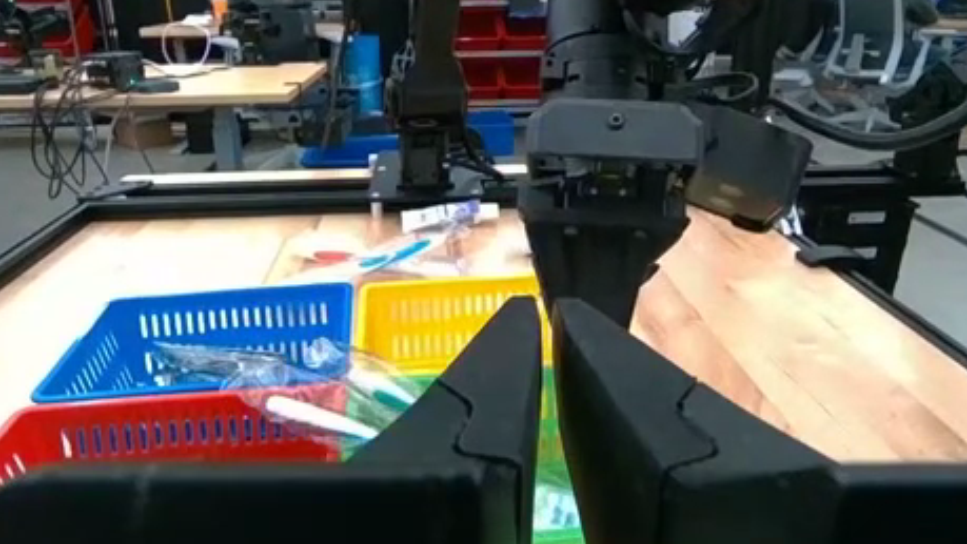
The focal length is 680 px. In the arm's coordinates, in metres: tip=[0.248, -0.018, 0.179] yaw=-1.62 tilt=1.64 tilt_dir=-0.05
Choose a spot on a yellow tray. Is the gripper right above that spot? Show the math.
Yellow tray: pixel (422, 317)
Where the gripper would land: below the image
Offset right in the image ≈ -0.050 m
Offset up in the image ≈ 0.308 m
Image right, in the arm's axes = (cos(yaw), sin(yaw)) = (cos(-1.62), sin(-1.62)) = (-0.049, -0.999)
Image up, in the arm's axes = (-sin(yaw), cos(yaw)) = (0.999, -0.049)
Move = offset right × image right + offset up × image up = -0.050 × (-0.049, -0.999) + 0.308 × (0.999, -0.049) = (0.310, 0.035) m
Goal = tip + move = (0.248, -0.018) + (0.310, 0.035) = (0.558, 0.017) m
Distance to move = √(0.310² + 0.035²) = 0.312 m
Lined up (within 0.02 m)? 0.312 ≥ 0.02, so no
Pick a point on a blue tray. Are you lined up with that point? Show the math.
Blue tray: pixel (262, 317)
Where the gripper would land: below the image
Offset right in the image ≈ -0.148 m
Offset up in the image ≈ 0.291 m
Image right, in the arm's axes = (cos(yaw), sin(yaw)) = (cos(-1.62), sin(-1.62)) = (-0.049, -0.999)
Image up, in the arm's axes = (-sin(yaw), cos(yaw)) = (0.999, -0.049)
Move = offset right × image right + offset up × image up = -0.148 × (-0.049, -0.999) + 0.291 × (0.999, -0.049) = (0.298, 0.134) m
Goal = tip + move = (0.248, -0.018) + (0.298, 0.134) = (0.546, 0.116) m
Distance to move = √(0.298² + 0.134²) = 0.327 m
Lined up (within 0.02 m)? 0.327 ≥ 0.02, so no
